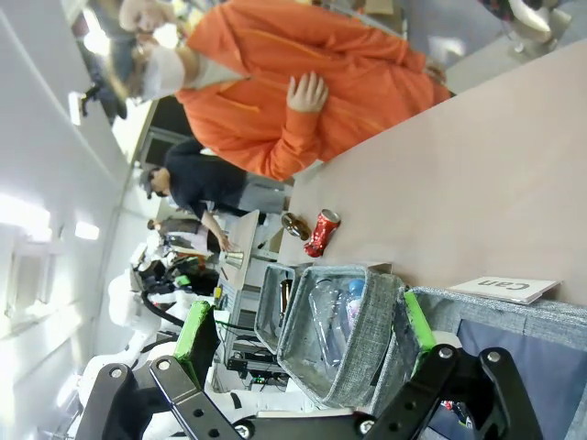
Prompt: Looking at this photo, would you say the red can at (321, 232) is nearer to the camera than the surface at (28, 196)?
Response: Yes

Prompt: Looking at this photo, would you say the surface at (96, 167) is nearer to the camera than the surface at (521, 175)?
Response: No

Prompt: Looking at this photo, would you say the surface at (440, 51) is nearer to the camera than the surface at (116, 408)?
Response: No

Prompt: Looking at this photo, would you say the surface at (71, 369) is nearer to the camera than the surface at (72, 158)?
Response: No

Prompt: distance from the red can at (321, 232) to the surface at (521, 175)?
Response: Approximately 1.8 ft

Prompt: How far does the surface at (96, 167) sit from the surface at (116, 408)?
Response: Approximately 14.4 ft

